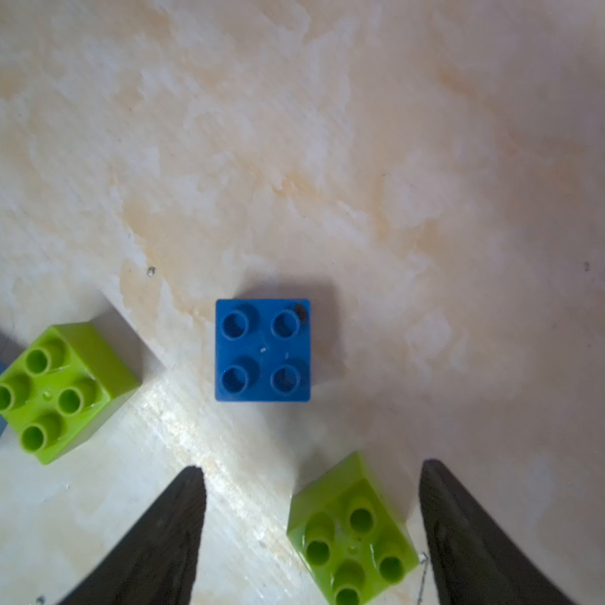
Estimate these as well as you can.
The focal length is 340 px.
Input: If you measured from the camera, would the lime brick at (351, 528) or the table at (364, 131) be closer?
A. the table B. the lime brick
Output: B
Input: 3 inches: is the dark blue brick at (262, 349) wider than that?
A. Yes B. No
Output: B
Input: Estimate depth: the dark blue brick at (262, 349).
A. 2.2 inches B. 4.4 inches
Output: B
